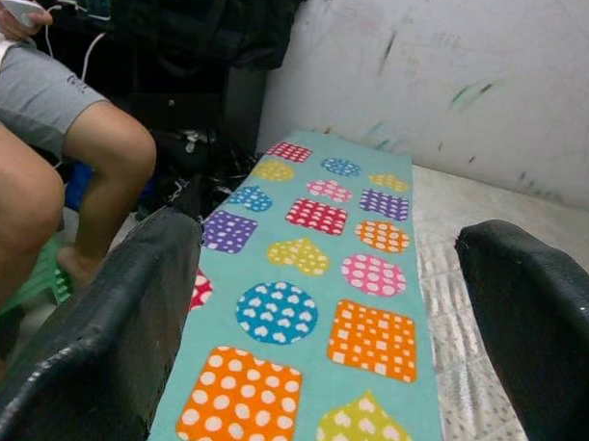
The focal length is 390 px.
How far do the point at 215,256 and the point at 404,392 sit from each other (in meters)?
0.358

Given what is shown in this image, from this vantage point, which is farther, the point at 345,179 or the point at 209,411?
the point at 345,179

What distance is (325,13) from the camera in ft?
3.968

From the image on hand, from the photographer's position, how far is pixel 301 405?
0.462 m

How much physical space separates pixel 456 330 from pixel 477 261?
603 mm

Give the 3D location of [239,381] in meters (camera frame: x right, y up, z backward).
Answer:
(-0.065, -0.193, -0.473)

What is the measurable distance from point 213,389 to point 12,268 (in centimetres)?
36.1

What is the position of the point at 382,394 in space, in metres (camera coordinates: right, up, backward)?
(0.111, -0.219, -0.497)

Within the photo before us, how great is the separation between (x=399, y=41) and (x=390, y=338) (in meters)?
0.970

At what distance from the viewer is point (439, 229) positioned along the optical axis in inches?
36.49

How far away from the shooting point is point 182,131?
1.108 m

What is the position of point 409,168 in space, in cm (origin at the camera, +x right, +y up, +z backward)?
(36.6, 16.7, -124.3)

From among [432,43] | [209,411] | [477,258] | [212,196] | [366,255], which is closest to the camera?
[477,258]

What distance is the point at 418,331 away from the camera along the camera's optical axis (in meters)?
0.609

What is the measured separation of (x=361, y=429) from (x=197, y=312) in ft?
0.856

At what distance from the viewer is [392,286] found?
2.281 feet

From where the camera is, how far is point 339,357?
0.534 metres

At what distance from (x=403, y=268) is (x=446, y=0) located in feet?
2.811

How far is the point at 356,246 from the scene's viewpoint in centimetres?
78.5

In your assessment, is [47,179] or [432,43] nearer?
[47,179]

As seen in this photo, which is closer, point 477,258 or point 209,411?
point 477,258

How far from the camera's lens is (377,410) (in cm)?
47.5

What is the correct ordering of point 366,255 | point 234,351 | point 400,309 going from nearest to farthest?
point 234,351 → point 400,309 → point 366,255
